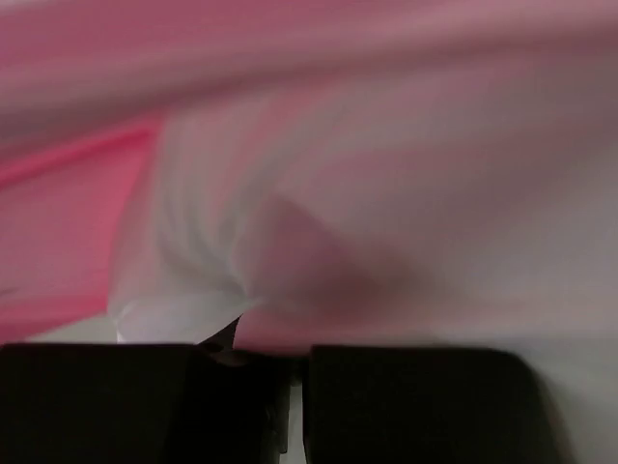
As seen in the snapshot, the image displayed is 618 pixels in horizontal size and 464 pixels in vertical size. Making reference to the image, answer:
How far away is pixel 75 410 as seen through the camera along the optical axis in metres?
0.030

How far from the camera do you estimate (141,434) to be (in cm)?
2.9

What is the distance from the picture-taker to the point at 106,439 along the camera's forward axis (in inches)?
1.14

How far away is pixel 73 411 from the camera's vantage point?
30mm

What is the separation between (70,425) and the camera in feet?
0.097

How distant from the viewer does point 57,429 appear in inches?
1.16

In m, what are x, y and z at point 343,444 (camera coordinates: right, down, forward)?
(0.002, 0.016, 0.029)

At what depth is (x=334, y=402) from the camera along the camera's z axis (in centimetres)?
3.1

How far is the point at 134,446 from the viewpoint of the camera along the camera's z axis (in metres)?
0.029

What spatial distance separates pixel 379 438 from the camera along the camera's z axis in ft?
0.096

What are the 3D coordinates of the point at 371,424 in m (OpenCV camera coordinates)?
(0.004, 0.015, 0.030)

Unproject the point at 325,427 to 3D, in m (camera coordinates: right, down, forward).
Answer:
(0.001, 0.016, 0.030)

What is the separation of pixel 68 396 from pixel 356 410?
0.94 inches
